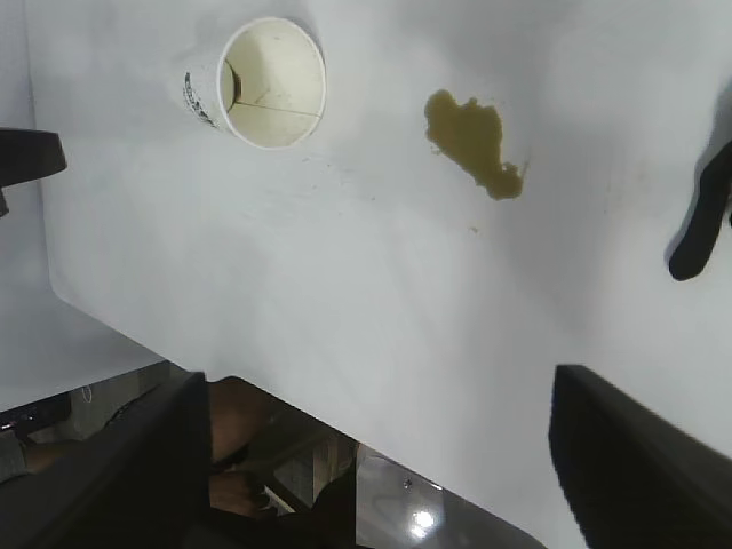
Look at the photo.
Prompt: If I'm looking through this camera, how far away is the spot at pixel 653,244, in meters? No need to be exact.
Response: ~0.29 m.

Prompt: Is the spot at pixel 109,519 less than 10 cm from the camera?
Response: Yep.

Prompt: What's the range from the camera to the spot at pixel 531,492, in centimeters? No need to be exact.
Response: ~35 cm.

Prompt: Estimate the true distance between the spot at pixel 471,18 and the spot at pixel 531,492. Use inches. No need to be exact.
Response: ~11 in.

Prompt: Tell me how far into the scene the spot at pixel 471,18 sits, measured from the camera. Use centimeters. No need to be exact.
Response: ~34 cm.

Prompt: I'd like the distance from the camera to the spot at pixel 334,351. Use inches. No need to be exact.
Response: ~17 in.

